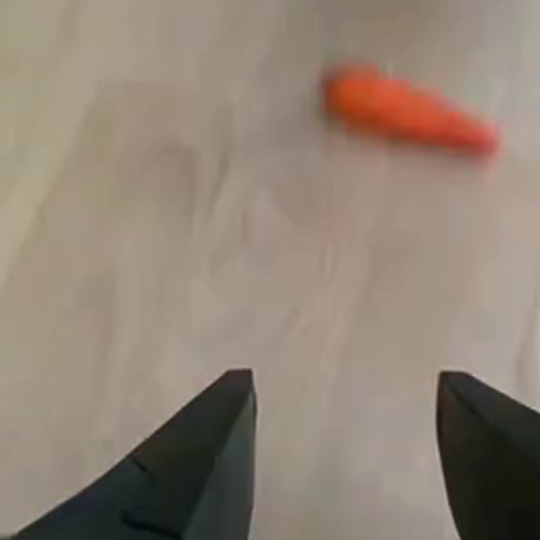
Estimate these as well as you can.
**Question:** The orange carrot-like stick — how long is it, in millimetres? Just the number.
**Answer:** 55

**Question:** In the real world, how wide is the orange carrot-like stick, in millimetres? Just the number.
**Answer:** 15

